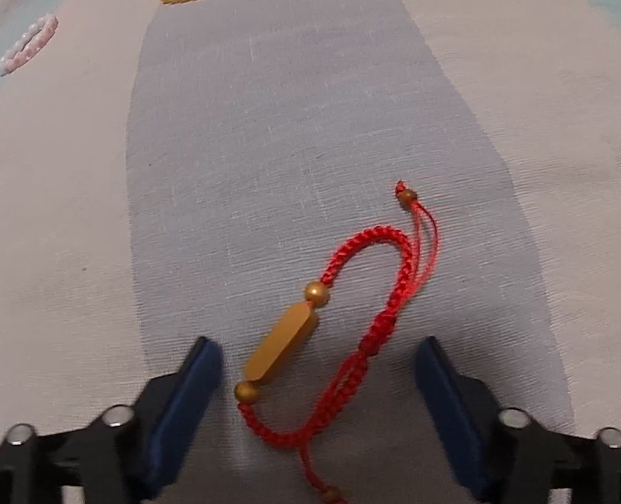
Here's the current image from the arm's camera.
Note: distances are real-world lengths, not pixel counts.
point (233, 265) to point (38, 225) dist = 10.7 cm
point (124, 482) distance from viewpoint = 5.3 cm
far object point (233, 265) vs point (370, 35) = point (370, 35)
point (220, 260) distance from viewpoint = 12.4 cm
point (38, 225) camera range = 14.0 cm
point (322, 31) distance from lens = 16.2 cm
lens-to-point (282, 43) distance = 16.1 cm
